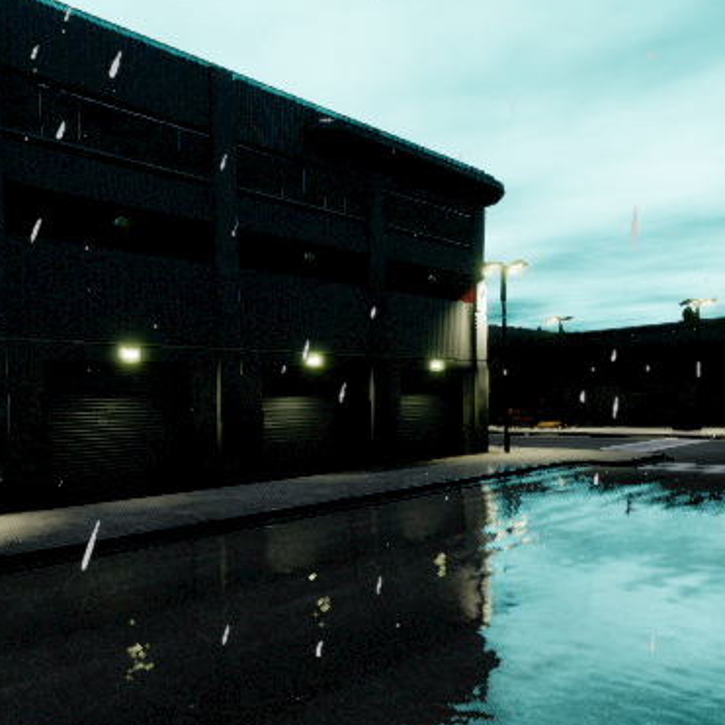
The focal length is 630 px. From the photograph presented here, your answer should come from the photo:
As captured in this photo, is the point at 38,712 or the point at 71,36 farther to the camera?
the point at 71,36

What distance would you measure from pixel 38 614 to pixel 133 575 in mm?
2303

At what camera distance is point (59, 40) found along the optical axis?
1871cm

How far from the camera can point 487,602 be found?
379 inches

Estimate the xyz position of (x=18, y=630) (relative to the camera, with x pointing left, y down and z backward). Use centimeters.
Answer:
(495, 386, -825)

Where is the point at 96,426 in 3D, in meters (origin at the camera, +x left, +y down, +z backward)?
(8.44, 2.09, -18.85)

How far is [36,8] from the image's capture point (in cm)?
1828

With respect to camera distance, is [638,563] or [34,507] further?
[34,507]

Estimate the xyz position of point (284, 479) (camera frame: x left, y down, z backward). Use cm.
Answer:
(309, 457, -2338)

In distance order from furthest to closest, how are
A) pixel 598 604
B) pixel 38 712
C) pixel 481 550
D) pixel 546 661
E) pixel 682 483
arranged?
1. pixel 682 483
2. pixel 481 550
3. pixel 598 604
4. pixel 546 661
5. pixel 38 712

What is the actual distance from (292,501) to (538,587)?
9.18 meters

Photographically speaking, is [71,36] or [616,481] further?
[616,481]

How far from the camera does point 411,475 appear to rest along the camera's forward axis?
24.1 m

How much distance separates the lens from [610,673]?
716 cm

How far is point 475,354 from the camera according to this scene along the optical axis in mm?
33517

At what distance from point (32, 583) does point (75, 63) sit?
15810 millimetres

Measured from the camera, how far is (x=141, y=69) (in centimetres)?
2065

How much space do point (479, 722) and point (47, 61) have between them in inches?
804

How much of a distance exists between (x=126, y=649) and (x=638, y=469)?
24444 mm

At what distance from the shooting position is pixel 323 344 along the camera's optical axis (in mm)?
25783

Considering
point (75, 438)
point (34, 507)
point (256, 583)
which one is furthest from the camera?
point (75, 438)

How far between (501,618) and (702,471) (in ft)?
68.3

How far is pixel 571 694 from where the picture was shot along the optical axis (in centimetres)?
661
